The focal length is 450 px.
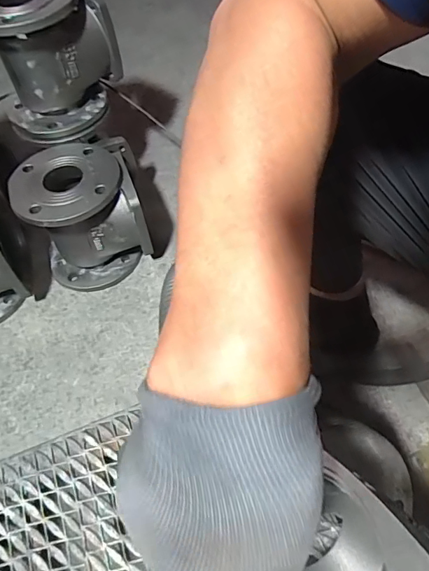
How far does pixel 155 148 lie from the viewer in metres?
0.982

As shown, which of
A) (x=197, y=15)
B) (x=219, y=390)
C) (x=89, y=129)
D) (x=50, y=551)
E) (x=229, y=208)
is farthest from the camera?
(x=197, y=15)

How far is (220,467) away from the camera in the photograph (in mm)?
172

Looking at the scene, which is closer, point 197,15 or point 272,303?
point 272,303

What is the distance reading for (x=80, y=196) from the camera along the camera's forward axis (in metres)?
0.667

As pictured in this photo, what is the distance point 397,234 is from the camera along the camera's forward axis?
1.323 ft

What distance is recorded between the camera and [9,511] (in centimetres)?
45.1

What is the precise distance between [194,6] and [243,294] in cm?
138.7

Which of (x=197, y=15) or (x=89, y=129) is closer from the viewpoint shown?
(x=89, y=129)

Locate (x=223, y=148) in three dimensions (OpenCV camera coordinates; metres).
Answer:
(0.004, -0.064, 0.204)

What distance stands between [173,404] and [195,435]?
0.014 meters

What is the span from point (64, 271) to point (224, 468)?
0.708 m

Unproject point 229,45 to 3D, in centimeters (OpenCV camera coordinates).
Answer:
(0.8, -12.3, 22.0)

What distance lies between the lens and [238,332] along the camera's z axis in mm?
174

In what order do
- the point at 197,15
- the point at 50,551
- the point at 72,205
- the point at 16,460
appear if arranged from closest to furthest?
the point at 50,551 < the point at 16,460 < the point at 72,205 < the point at 197,15

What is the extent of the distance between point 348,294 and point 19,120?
2.005 feet

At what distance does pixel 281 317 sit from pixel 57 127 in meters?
0.685

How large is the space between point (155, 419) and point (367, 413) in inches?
21.84

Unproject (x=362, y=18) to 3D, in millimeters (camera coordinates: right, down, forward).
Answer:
(70, -126, 202)

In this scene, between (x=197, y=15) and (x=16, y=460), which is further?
(x=197, y=15)

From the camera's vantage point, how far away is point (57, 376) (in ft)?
2.381

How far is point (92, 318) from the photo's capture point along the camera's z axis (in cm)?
77.8

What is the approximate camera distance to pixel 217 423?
0.168 m
